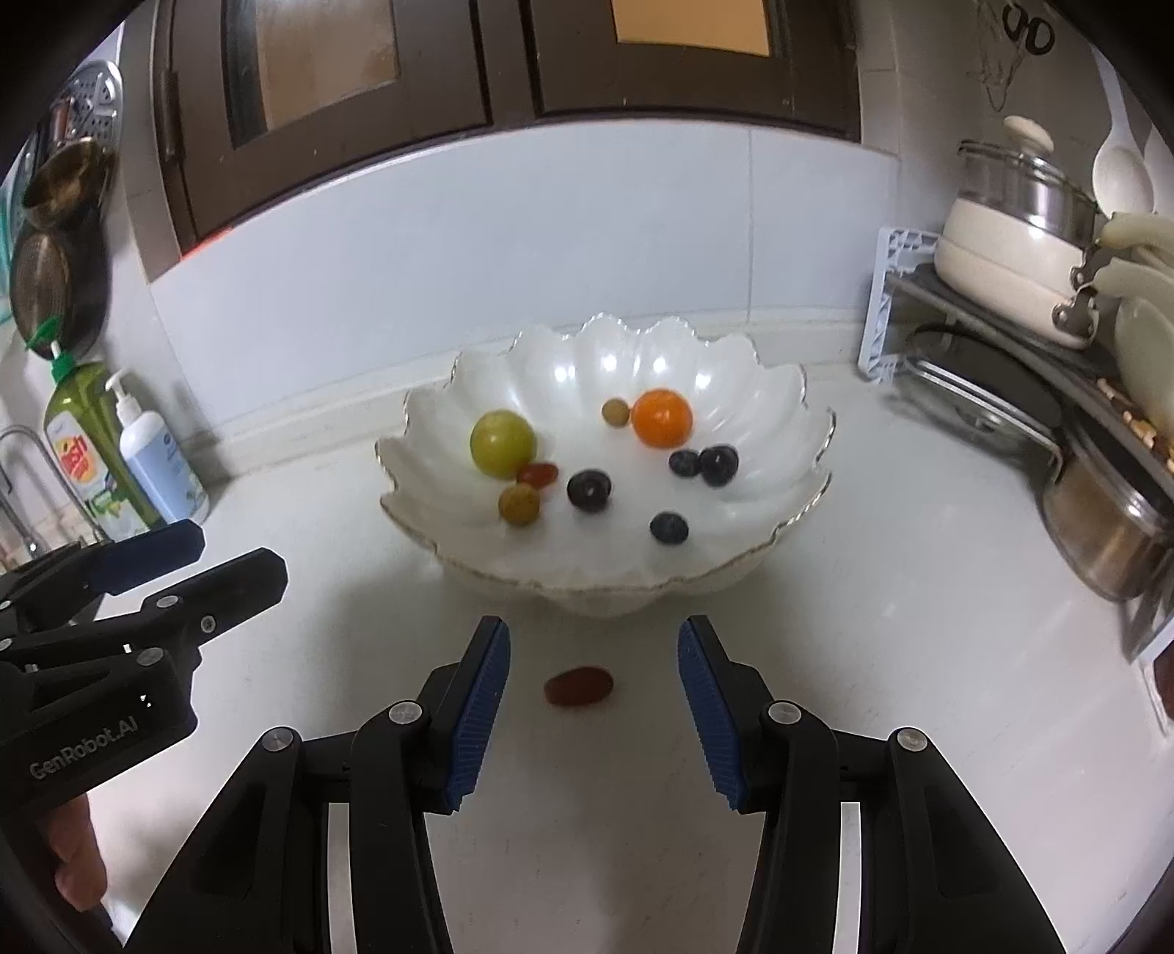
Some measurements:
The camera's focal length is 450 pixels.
(1) How far is the bowl near (596,564) away from the blueberry near (719,461)?
A. 2.0 inches
B. 4.0 inches
Solution: B
(2) The green fruit near (503,442) less wide than 1.3 inches?
A. No
B. Yes
Solution: A
